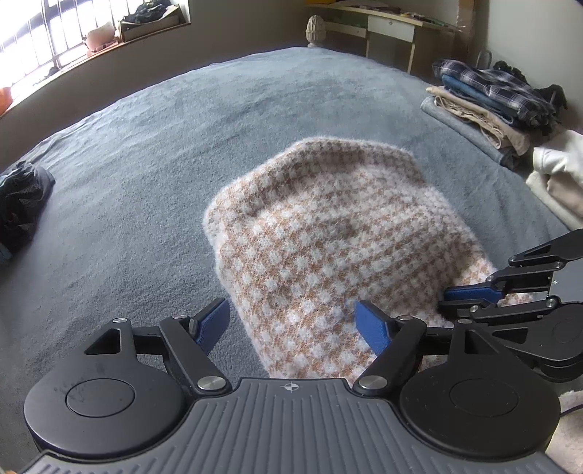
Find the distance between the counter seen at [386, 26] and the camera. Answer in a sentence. The counter seen at [386, 26] sits 38.8 in from the camera.
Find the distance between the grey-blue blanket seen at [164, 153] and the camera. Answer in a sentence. The grey-blue blanket seen at [164, 153] sits 15.9 in from the camera.
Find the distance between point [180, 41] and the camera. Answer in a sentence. Point [180, 41] sits 41.8 in from the camera.
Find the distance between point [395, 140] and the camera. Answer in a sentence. Point [395, 140] sits 16.1 in from the camera.
